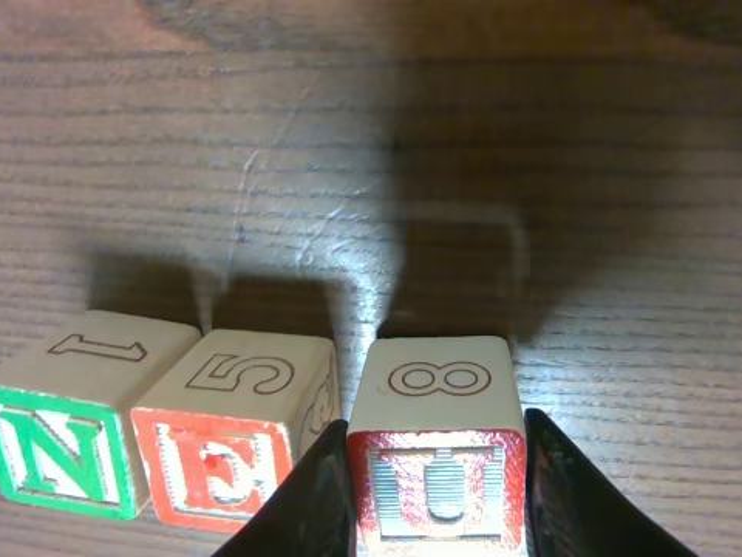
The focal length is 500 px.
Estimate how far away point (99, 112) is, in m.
0.100
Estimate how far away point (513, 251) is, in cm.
10.2
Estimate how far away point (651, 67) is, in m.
0.087
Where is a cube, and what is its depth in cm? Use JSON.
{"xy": [51, 403], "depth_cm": 9.1}
